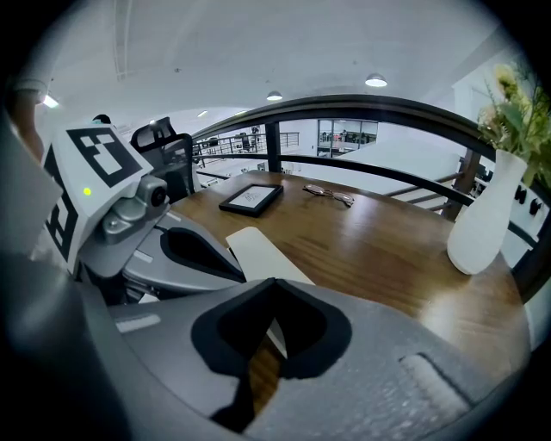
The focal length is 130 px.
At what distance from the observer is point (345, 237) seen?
20.5 centimetres

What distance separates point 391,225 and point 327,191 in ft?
0.591

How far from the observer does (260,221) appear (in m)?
0.260

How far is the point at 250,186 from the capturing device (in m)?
0.399

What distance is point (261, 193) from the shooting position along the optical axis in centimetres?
34.9

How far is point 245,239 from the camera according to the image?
0.168 metres

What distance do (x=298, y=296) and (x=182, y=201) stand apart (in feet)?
1.521

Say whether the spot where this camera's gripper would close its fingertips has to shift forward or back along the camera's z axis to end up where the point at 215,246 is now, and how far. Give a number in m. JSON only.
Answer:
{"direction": "forward", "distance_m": 0.024}

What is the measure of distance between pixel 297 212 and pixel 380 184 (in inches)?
73.76

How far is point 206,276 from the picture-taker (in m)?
0.091

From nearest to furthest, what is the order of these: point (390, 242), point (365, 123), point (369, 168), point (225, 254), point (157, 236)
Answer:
point (157, 236) < point (225, 254) < point (390, 242) < point (369, 168) < point (365, 123)

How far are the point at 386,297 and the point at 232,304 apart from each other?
0.171 m

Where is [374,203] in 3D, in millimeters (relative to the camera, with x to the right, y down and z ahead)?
(252, -33, 286)

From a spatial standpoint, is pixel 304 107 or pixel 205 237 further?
pixel 304 107

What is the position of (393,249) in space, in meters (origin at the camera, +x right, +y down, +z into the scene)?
(0.192, 0.054, 0.168)

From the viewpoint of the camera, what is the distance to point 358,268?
0.154m

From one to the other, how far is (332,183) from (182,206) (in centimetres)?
49.2

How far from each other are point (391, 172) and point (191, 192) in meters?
1.063

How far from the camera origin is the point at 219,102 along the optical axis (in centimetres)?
335.7

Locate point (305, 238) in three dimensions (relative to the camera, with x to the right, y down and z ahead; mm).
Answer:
(48, 36, 212)

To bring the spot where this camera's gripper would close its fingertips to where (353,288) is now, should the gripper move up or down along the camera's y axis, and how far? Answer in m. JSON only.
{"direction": "down", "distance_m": 0.035}

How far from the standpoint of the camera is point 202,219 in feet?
0.928

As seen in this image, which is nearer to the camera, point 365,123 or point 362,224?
point 362,224

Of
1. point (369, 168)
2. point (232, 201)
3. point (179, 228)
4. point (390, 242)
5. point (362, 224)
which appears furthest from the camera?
point (369, 168)

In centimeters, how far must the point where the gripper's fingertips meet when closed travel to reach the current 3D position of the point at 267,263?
3.0

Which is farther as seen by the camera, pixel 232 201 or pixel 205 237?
pixel 232 201

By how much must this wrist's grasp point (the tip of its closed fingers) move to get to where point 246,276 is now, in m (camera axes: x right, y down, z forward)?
(-0.024, 0.007, 0.016)
